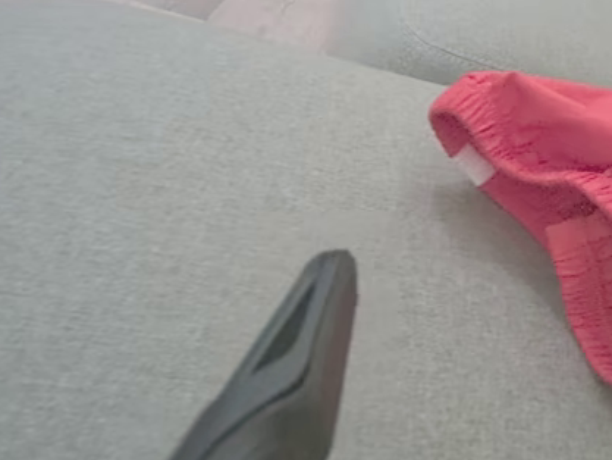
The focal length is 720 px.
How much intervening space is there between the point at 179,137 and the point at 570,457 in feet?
0.707

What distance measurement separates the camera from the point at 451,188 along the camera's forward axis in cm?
33.7

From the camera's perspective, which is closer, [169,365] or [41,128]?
[169,365]

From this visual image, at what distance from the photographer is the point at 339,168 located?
1.107 feet

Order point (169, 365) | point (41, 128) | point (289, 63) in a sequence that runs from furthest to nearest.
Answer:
1. point (289, 63)
2. point (41, 128)
3. point (169, 365)

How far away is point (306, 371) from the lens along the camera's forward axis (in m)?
0.085

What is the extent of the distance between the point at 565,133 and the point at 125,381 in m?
0.178

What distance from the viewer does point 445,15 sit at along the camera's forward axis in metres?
0.638

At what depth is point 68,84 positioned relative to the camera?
0.370m

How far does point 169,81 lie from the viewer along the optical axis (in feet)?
1.262

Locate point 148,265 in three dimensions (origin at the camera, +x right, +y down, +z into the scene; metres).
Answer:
(-0.052, 0.012, 0.270)

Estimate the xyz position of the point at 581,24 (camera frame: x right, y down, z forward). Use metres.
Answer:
(0.264, -0.201, 0.654)

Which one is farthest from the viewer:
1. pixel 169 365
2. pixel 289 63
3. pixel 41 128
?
pixel 289 63

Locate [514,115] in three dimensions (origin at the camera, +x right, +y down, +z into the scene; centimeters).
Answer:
(8.4, -4.7, 28.2)

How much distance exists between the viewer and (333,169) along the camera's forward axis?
0.334m

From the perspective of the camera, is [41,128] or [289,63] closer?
[41,128]

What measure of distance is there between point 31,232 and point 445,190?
169mm

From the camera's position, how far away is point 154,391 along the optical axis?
0.229 m

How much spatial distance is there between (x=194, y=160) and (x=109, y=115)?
0.165ft

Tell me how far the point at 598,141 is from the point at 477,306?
0.263 ft

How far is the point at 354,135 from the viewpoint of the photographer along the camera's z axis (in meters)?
0.365

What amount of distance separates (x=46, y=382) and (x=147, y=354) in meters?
0.028
